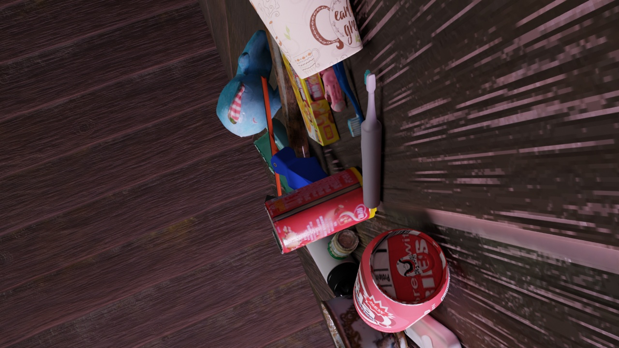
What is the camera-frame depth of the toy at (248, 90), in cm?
76.2
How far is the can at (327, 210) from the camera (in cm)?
53.7
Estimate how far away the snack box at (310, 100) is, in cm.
57.8
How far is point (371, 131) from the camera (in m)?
0.418
